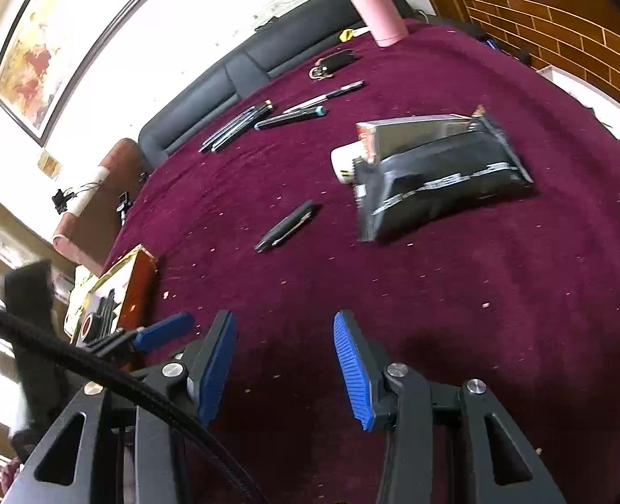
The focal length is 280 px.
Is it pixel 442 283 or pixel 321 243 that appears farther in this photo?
pixel 321 243

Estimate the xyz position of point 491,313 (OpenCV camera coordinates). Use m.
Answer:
(0.103, 0.034, 0.127)

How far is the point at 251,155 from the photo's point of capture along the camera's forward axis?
39.9cm

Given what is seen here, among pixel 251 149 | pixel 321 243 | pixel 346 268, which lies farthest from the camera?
pixel 251 149

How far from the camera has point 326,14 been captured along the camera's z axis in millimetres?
1011

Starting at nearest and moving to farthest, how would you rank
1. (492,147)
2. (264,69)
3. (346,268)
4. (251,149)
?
(492,147) < (346,268) < (251,149) < (264,69)

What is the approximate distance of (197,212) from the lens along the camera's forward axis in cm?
39.2

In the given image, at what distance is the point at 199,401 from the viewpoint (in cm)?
6.6

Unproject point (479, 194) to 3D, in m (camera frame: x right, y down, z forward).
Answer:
(0.112, -0.037, 0.154)

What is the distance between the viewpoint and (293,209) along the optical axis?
27.1 cm

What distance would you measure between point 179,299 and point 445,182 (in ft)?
0.960

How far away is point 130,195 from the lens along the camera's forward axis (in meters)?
1.443

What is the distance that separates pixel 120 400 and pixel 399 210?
0.586 ft

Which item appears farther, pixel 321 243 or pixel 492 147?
pixel 321 243

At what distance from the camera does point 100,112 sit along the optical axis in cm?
137.3

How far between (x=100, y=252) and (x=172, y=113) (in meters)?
0.924

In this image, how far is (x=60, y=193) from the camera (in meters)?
1.058

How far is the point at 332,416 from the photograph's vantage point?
0.470 ft

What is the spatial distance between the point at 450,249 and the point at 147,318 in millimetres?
354

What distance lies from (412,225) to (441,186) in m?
0.038

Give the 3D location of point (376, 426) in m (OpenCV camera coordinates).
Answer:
(0.020, 0.049, 0.065)

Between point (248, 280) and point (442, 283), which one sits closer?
point (442, 283)

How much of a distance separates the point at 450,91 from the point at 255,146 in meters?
0.304
